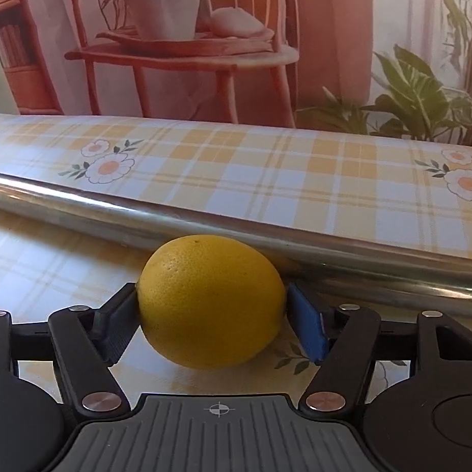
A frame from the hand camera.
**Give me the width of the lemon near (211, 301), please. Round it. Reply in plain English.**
2 in, roughly.

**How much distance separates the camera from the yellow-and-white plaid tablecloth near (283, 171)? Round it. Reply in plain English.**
Its depth is about 10 in.

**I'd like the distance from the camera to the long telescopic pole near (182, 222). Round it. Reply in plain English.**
The long telescopic pole near (182, 222) sits about 7 in away.

